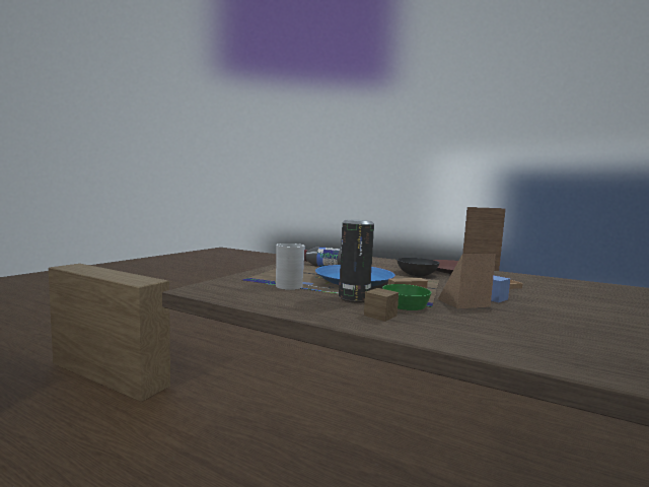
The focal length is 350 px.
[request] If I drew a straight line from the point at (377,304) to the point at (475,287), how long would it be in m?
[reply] 0.189
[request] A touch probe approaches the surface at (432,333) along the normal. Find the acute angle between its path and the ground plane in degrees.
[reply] 90
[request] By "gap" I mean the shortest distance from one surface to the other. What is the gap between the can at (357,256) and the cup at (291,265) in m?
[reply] 0.084
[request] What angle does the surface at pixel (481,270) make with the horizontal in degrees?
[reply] 90
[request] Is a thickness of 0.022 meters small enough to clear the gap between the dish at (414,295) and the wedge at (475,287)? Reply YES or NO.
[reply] YES
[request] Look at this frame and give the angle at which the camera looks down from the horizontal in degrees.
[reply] 7
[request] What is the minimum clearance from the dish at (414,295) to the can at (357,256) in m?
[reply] 0.020
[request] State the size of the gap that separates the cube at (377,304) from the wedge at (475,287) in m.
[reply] 0.120
